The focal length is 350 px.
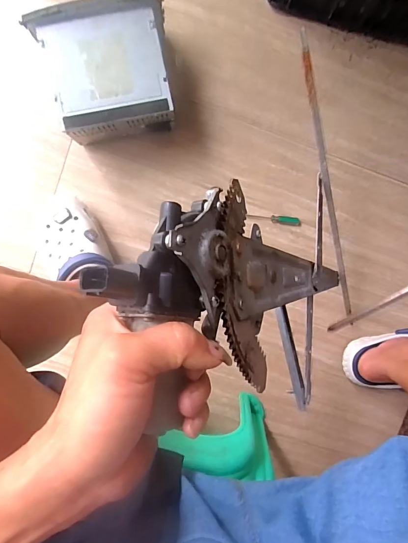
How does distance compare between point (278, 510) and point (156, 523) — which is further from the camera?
point (278, 510)

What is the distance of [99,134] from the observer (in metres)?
0.60

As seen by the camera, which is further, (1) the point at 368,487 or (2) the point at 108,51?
(2) the point at 108,51

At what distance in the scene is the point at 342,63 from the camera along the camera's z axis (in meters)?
0.66

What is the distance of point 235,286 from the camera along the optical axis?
0.847 ft

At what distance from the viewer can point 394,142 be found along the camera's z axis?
654mm

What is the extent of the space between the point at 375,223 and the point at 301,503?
52.3 centimetres

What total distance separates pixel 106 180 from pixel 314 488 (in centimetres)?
59.6

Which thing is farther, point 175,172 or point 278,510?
point 175,172

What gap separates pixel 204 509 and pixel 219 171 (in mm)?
534

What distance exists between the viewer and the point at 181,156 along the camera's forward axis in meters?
0.66

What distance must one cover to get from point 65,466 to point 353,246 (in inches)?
25.70

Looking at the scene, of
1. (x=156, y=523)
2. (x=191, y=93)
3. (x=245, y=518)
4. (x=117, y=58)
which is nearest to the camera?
(x=156, y=523)

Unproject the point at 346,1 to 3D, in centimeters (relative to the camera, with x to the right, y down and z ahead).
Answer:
(25.1, -47.2, 60.9)

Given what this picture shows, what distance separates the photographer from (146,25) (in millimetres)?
544

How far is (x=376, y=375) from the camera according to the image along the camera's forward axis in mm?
592

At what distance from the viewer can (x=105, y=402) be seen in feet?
0.54

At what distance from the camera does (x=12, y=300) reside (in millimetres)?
309

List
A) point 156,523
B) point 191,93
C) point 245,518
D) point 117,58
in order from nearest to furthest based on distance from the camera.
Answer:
1. point 156,523
2. point 245,518
3. point 117,58
4. point 191,93

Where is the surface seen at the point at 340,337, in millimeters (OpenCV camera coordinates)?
(285, 137, 707)

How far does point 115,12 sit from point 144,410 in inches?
23.61

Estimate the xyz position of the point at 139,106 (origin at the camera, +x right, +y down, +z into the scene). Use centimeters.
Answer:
(-10.2, -26.2, 56.2)

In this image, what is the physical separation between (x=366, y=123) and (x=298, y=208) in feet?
0.67
